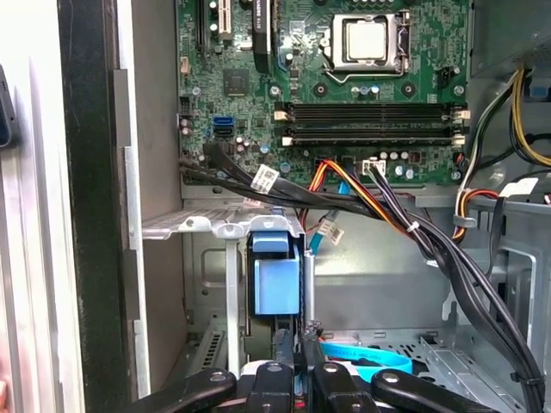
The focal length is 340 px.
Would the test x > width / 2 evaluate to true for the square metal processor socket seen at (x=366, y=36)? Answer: Yes.
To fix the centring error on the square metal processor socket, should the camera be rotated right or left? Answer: Right.
